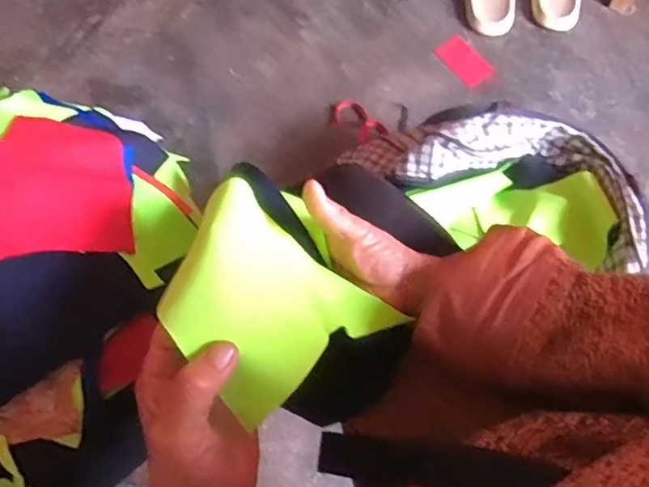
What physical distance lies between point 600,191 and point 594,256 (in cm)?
8.8

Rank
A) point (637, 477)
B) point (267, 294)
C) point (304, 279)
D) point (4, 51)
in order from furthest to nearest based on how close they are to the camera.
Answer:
point (4, 51), point (304, 279), point (267, 294), point (637, 477)

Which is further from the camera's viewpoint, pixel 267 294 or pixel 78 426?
pixel 78 426

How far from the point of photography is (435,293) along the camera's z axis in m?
0.399

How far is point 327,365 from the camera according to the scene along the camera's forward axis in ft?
1.627

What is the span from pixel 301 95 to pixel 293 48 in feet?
0.329

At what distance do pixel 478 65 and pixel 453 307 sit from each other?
76.8cm

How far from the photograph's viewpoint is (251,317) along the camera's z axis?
1.079ft

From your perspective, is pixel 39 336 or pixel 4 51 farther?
pixel 4 51

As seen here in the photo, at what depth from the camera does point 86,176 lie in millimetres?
415

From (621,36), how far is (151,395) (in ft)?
3.567

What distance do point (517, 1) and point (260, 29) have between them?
0.471m

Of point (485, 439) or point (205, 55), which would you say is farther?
point (205, 55)

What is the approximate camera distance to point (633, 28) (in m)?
1.062

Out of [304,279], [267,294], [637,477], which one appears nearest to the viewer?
[637,477]

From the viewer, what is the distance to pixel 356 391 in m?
0.488

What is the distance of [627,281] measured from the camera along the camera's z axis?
0.392 meters

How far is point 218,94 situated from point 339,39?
0.803 feet

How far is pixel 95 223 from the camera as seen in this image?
1.332 feet

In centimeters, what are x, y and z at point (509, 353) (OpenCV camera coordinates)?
(12.0, 7.2, 37.5)

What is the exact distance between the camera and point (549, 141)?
2.650ft

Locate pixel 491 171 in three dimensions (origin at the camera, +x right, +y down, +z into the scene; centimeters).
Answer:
(23.7, -10.3, 82.1)

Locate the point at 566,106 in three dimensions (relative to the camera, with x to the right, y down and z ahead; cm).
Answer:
(42.4, -24.1, 101.7)
